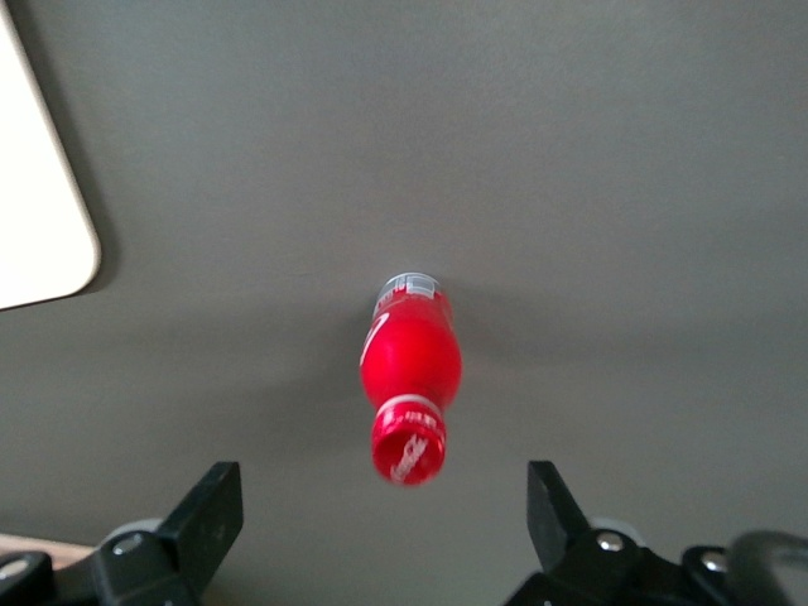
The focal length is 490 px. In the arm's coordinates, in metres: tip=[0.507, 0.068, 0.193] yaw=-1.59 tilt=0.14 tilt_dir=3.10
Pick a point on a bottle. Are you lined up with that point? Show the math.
Bottle: at (410, 366)
Where the gripper would land: (382, 444)
Error right in the picture ≈ 0.011 m
Error up in the picture ≈ 0.012 m
Picture right, in the arm's axes = (cos(yaw), sin(yaw)) = (cos(-1.59), sin(-1.59)) = (-0.019, -1.000)
Picture up, in the arm's axes = (-sin(yaw), cos(yaw)) = (1.000, -0.019)
Move = error right × picture right + error up × picture up = 0.011 × (-0.019, -1.000) + 0.012 × (1.000, -0.019) = (0.012, -0.011) m
Target = tip + move = (0.507, 0.068) + (0.012, -0.011) = (0.519, 0.057) m
Distance to move = √(0.012² + (-0.011)²) = 0.016 m
Lined up (within 0.02 m)? 0.016 < 0.02, so yes
